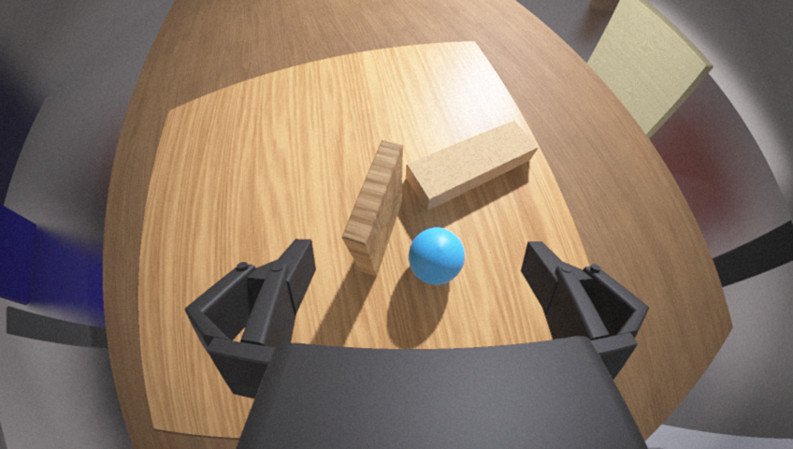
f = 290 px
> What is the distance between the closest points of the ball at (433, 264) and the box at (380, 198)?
1.8 cm
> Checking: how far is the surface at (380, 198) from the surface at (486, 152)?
12.7 cm
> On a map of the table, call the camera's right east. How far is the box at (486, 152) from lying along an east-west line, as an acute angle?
28°
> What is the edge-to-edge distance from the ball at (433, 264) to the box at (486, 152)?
2.3 cm
